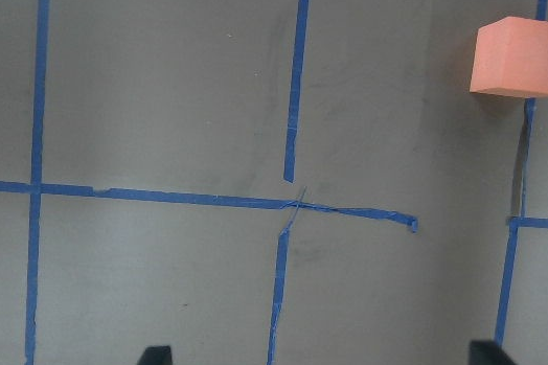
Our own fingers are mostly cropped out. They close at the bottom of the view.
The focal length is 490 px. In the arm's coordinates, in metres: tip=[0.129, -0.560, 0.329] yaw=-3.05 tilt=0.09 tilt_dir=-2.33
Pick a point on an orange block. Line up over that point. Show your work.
Orange block: at (520, 56)
Going straight down, the gripper lands at: (275, 222)
Error right in the image ≈ 0.216 m
Error up in the image ≈ 0.147 m
Image right, in the arm's axes = (cos(yaw), sin(yaw)) = (cos(-3.05), sin(-3.05)) = (-0.996, -0.091)
Image up, in the arm's axes = (-sin(yaw), cos(yaw)) = (0.091, -0.996)
Move = error right × image right + error up × image up = 0.216 × (-0.996, -0.091) + 0.147 × (0.091, -0.996) = (-0.202, -0.166) m
New position = tip + move = (0.129, -0.560) + (-0.202, -0.166) = (-0.073, -0.726) m
Length of the move = √((-0.202)² + (-0.166)²) = 0.261 m
Lined up already (within 0.02 m)? 0.261 ≥ 0.02, so no
